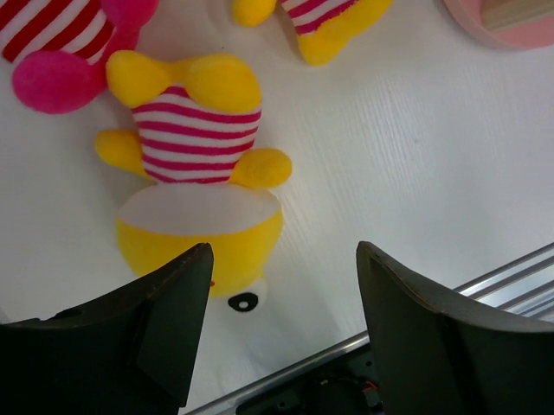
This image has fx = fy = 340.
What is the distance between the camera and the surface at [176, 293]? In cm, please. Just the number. 10.0
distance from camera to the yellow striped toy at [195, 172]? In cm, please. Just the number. 22.3
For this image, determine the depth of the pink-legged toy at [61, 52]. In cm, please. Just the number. 19.7
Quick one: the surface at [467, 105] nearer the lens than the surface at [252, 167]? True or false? false
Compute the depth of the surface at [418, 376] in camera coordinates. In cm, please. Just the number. 7.9
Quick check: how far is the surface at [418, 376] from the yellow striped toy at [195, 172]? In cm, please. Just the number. 18.1
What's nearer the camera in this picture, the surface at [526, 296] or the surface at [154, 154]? surface at [154, 154]
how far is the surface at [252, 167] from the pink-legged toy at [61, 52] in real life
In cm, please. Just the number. 13.2
